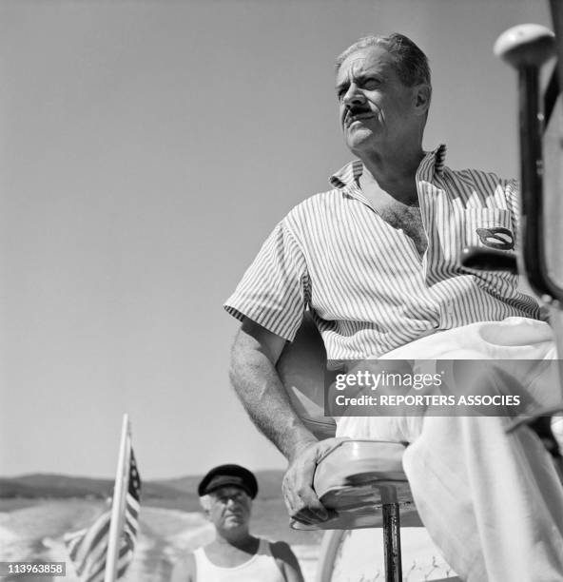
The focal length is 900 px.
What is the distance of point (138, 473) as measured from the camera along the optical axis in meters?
2.99

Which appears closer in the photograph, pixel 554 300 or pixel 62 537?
pixel 554 300

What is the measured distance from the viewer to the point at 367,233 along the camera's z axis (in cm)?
124

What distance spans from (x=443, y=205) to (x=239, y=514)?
5.10 feet

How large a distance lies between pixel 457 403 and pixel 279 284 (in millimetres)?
425

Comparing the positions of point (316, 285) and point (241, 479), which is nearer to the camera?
point (316, 285)

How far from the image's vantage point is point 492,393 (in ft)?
3.00

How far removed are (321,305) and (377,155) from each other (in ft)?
0.82

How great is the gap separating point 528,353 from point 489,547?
9.8 inches

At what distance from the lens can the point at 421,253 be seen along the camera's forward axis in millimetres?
1212

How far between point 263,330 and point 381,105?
0.37 metres

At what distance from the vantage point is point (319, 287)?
1.24m

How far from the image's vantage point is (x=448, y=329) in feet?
3.70

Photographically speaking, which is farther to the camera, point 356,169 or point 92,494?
point 92,494

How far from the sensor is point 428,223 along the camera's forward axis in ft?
4.04

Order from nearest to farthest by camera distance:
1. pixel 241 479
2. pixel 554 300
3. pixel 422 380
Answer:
1. pixel 554 300
2. pixel 422 380
3. pixel 241 479

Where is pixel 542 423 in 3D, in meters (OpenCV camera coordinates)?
(0.15, 0.08, 0.52)

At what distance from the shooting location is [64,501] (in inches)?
164

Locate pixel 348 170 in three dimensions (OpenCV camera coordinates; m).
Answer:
(0.10, -0.18, 1.37)

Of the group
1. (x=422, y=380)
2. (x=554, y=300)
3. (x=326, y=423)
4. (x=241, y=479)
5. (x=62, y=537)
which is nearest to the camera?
(x=554, y=300)

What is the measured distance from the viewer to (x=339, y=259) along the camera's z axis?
1226 millimetres

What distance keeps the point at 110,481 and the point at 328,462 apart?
128 inches

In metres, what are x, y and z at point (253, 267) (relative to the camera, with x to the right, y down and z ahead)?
(-0.04, -0.03, 1.33)
